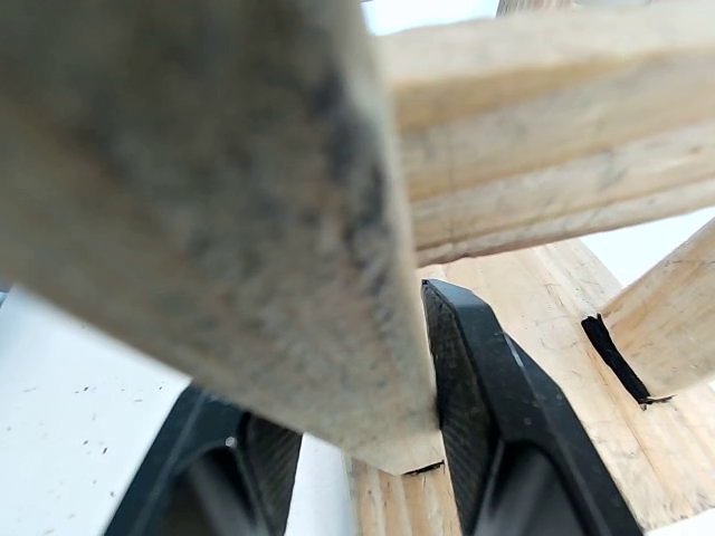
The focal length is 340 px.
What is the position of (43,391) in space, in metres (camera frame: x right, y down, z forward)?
(-0.156, 0.053, 0.164)

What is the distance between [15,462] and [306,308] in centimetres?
18.7

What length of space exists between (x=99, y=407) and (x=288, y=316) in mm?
166

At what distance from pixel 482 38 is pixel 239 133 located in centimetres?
3.5

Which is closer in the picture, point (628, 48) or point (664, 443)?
point (628, 48)

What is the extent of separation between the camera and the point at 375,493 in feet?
0.386

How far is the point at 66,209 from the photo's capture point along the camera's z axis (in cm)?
3.2

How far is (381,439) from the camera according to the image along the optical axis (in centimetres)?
8.1

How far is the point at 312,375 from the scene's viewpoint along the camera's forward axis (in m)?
0.057

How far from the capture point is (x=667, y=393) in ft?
0.465

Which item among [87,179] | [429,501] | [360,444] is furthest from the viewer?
[429,501]

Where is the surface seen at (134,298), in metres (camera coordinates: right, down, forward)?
(-0.026, 0.002, 0.039)

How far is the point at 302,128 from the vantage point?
3.5 cm

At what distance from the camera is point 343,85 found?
34 mm

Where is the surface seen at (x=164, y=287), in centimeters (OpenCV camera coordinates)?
(-2.3, 0.1, 3.9)

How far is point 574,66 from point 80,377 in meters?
0.221

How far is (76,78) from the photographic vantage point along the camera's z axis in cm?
3.1

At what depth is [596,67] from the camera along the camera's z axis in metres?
0.044

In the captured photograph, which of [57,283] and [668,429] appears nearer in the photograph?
[57,283]

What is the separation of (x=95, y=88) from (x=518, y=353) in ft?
0.234

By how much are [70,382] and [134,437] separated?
2.03 inches

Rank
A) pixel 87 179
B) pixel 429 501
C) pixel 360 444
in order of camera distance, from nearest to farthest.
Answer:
pixel 87 179, pixel 360 444, pixel 429 501
